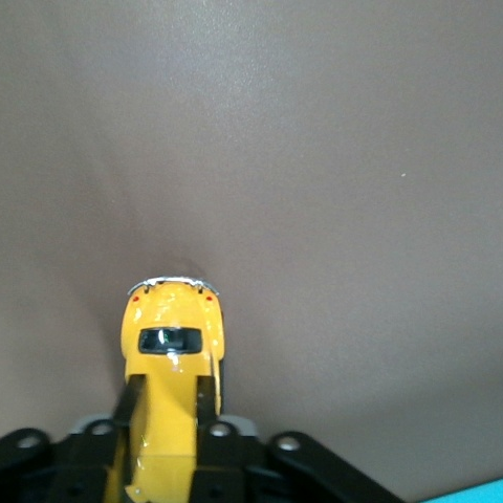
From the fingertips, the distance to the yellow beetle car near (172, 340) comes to 27mm.
